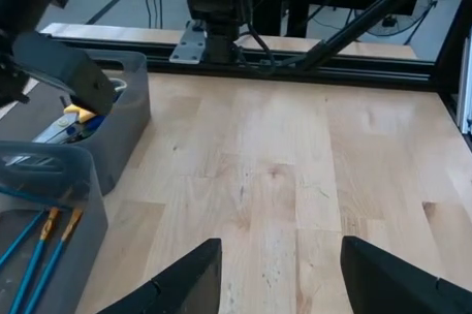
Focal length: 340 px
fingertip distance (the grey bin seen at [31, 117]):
42.0 centimeters
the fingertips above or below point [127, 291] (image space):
above
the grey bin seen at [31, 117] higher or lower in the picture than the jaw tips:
higher
